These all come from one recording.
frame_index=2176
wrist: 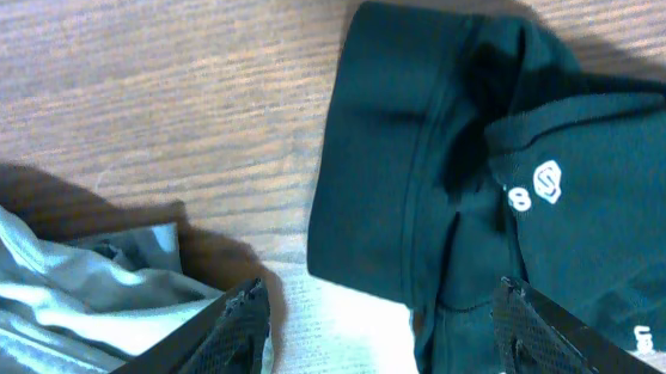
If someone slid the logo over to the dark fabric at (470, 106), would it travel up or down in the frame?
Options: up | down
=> up
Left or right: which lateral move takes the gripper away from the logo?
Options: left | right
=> left
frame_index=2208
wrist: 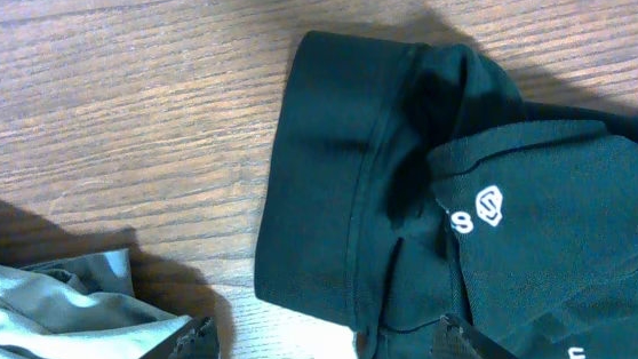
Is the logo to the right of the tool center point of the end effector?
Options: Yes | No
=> Yes
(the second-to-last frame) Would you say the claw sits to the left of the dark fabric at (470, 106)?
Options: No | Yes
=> Yes
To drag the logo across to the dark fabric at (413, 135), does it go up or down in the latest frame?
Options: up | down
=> up
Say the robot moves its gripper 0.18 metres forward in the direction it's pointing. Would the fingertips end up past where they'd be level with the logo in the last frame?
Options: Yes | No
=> Yes
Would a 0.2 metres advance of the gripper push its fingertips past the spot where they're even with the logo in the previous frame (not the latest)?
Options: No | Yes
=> Yes
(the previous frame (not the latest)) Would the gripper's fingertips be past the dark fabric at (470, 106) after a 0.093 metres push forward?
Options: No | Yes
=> No
